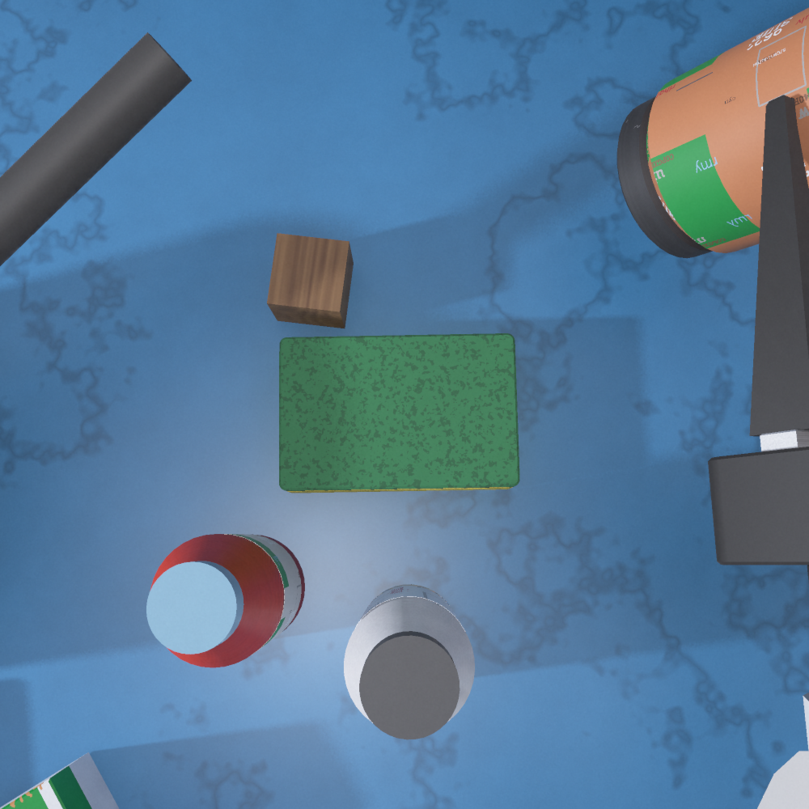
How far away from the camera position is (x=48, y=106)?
0.450 metres

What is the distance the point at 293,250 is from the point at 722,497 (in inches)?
8.63

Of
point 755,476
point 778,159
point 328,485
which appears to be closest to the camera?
point 755,476

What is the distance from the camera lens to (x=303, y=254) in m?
0.404

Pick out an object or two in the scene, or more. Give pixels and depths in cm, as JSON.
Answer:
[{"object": "bottle", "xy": [408, 662], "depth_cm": 26.9}, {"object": "block", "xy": [311, 281], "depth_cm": 40.3}]

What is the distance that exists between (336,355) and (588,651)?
0.177m

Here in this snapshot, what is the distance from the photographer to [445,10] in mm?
457

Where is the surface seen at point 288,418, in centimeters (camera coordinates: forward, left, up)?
(40.1, 5.2, -0.6)

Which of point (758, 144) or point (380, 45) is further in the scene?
point (380, 45)

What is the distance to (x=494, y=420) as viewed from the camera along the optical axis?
400 millimetres

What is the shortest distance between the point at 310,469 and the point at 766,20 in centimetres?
32.1

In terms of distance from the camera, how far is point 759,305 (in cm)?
28.6

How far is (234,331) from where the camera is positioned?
0.433m

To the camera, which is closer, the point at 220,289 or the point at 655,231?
the point at 655,231

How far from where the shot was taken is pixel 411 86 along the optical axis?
17.75 inches

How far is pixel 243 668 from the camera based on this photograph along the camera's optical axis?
410 mm

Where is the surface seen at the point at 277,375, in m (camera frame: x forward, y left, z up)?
(0.430, 0.061, 0.014)

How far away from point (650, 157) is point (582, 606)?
200mm
